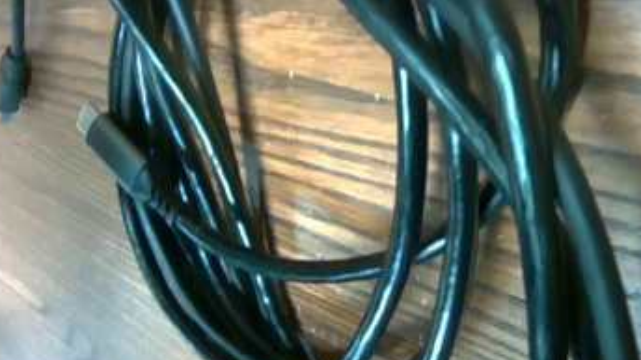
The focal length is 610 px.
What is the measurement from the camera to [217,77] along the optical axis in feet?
0.488

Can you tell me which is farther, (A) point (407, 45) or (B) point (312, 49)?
(B) point (312, 49)

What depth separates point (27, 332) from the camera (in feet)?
1.420

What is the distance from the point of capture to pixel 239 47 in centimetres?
13.8

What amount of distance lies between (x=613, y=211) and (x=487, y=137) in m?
0.024

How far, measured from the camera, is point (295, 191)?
0.139 meters

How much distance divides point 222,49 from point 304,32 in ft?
0.097

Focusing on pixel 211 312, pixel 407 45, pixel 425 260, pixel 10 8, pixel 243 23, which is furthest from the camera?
pixel 10 8

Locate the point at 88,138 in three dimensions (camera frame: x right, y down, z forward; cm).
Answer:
(-5.8, -1.0, 16.0)

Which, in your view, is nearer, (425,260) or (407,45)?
(407,45)

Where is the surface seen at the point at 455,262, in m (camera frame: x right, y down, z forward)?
(0.021, 0.013, 0.092)

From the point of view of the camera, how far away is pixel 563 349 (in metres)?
0.070

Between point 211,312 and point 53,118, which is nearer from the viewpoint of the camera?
point 211,312

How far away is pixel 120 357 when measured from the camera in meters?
0.287

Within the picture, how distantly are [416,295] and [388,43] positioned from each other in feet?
0.186

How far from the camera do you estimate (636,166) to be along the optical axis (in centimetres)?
7.8

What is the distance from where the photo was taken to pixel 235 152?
0.503ft

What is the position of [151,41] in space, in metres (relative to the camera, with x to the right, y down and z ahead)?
(-0.035, -0.029, 0.135)

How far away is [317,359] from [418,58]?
9.9 cm

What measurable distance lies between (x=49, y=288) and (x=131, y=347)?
96 mm

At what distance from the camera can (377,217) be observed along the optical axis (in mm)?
122

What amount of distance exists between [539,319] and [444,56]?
3.8 centimetres

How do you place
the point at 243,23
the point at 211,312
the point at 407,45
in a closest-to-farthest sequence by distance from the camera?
the point at 407,45, the point at 243,23, the point at 211,312
